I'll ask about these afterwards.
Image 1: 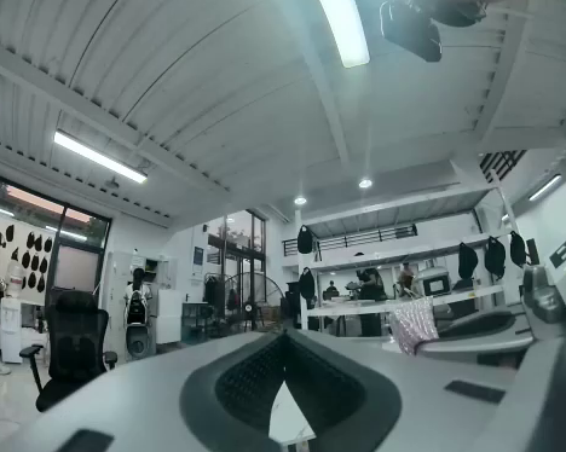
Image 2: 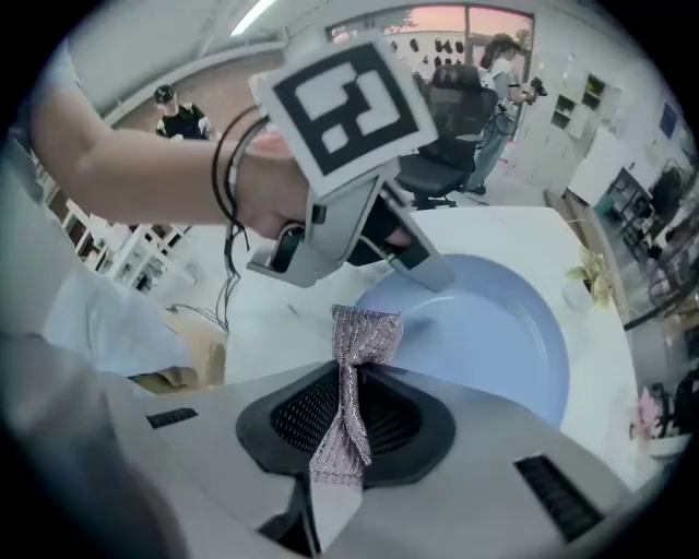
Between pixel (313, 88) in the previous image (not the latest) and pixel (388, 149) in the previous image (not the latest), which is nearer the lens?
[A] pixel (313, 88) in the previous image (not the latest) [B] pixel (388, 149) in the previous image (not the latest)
A
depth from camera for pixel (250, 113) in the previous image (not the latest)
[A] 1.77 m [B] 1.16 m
A
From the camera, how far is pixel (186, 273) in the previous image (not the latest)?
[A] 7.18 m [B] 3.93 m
B
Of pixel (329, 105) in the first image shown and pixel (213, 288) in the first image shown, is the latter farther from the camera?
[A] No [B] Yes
B
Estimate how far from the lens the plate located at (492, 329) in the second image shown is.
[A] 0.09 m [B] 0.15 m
B
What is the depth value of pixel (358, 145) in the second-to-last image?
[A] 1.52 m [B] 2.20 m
B
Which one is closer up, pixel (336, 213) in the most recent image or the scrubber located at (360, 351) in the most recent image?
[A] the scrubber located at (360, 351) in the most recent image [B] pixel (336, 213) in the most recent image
B
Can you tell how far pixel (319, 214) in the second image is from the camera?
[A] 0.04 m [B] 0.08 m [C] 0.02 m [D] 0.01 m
B
